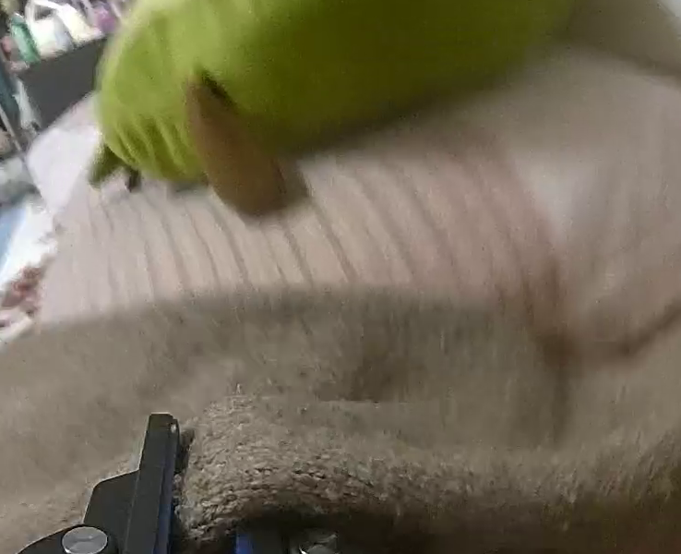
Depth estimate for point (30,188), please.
From the lens, point (30,188) is about 1.070 m away.
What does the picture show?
A blurry close view of a bright green, plush-looking object on pale ridged fabric, with brownish-grey fuzzy fabric in front and part of a black gripper at the bottom edge.
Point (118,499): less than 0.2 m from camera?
Yes.
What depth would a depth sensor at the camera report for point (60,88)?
Point (60,88) lies at roughly 1.299 m from the camera.
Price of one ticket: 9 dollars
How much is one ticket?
9 dollars
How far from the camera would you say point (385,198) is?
Judging by eye, point (385,198) is 0.219 m from the camera.
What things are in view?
A green plush-looking object with a brown part, pale ridged fabric, brownish-grey fuzzy fabric, part of a black gripper, and blurry clutter in the background.
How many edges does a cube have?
A cube has 12 edges.
